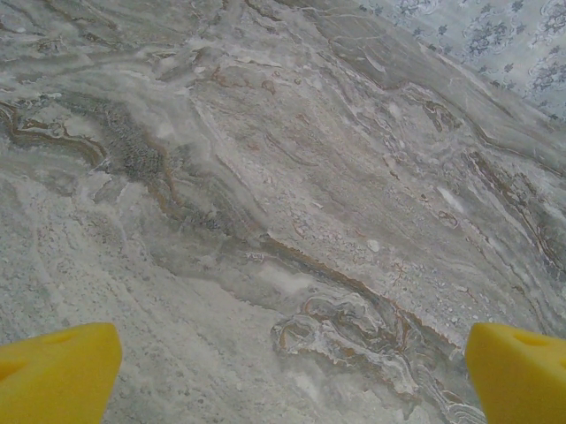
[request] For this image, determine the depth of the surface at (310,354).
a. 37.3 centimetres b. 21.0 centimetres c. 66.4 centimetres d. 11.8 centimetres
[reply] b.
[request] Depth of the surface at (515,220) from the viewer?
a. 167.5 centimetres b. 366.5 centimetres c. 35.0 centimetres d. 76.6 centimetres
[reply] c.
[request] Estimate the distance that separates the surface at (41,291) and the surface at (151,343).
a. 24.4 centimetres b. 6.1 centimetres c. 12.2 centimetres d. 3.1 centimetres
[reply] b.
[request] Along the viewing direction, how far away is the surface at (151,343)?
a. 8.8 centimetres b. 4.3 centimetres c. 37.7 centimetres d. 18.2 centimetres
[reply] d.
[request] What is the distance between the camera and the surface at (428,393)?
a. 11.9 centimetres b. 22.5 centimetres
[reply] b.
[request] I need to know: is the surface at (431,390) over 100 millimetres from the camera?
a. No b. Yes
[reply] b.
